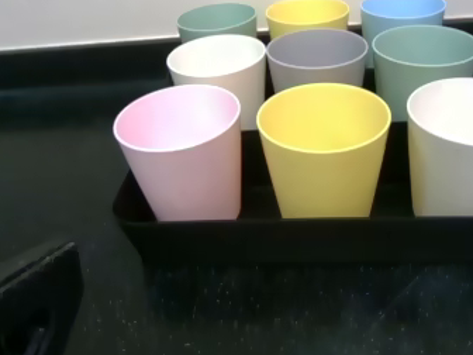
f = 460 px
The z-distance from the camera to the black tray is 27.2 cm.
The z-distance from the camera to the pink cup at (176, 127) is 31.3 cm.
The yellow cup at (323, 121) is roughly 6.9 cm across.
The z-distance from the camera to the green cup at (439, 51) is 37.4 cm.
